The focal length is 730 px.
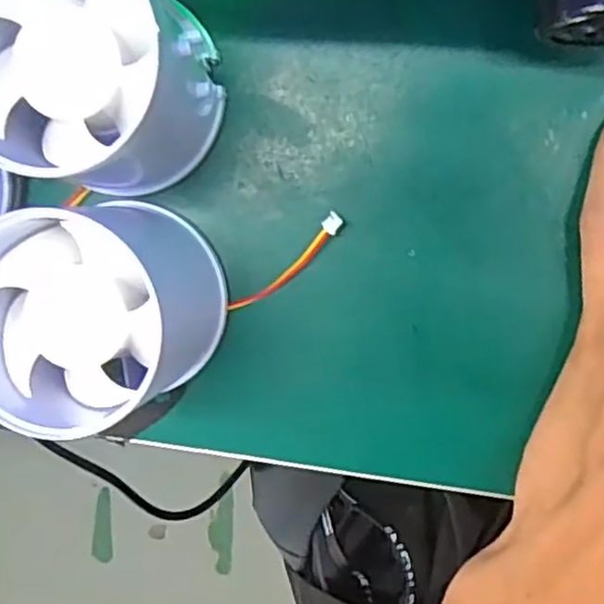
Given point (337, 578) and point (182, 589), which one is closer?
point (337, 578)

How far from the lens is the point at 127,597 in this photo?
39.35 inches

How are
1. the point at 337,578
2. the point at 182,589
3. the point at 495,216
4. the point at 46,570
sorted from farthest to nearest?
1. the point at 46,570
2. the point at 182,589
3. the point at 337,578
4. the point at 495,216

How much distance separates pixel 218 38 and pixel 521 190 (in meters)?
0.092

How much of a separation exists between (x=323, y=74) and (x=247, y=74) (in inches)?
0.83

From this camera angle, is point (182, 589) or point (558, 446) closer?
point (558, 446)

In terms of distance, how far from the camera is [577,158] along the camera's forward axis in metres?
0.196

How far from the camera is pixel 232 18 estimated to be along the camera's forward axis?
0.662ft

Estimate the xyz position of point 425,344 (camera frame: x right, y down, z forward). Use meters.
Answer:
(0.035, 0.012, 0.209)

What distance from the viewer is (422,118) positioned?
0.199m

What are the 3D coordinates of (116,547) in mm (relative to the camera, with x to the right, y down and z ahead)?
(-256, 339, 1009)

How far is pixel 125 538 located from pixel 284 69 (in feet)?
3.053

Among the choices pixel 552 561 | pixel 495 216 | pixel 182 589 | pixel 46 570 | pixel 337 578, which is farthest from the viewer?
pixel 46 570

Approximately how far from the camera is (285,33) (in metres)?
0.200

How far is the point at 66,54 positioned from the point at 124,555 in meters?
0.953

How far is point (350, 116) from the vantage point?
0.201m

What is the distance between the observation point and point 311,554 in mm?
388

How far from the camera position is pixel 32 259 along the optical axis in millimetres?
177

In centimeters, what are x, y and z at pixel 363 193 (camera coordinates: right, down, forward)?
(1.7, -3.0, 20.4)

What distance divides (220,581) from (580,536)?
915 mm

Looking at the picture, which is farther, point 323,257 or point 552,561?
point 323,257

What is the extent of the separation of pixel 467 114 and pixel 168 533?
92.5cm

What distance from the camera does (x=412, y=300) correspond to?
0.680 ft
